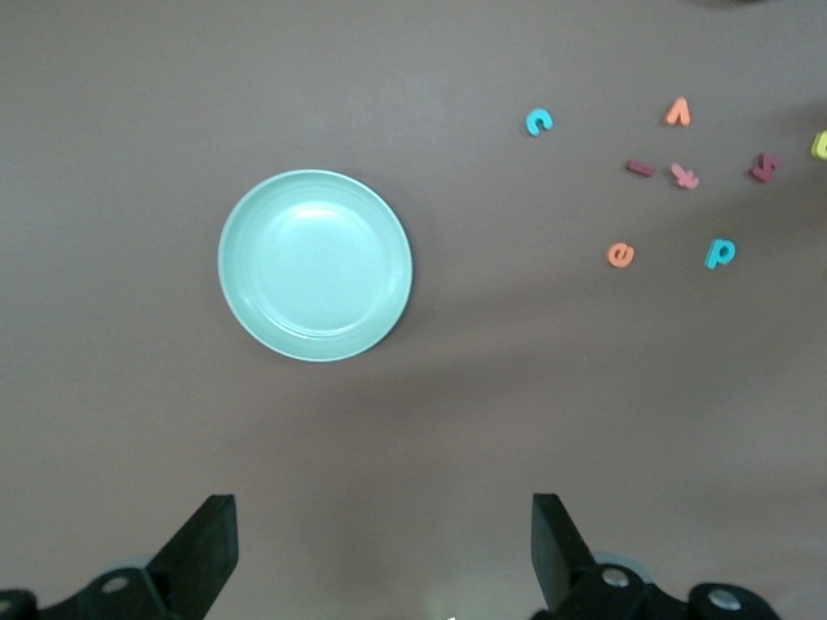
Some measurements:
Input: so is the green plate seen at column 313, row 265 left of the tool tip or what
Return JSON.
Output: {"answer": true}
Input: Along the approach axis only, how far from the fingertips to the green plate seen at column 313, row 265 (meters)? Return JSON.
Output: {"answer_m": 0.375}
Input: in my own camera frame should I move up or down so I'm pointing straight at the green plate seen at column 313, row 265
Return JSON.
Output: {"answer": "up"}
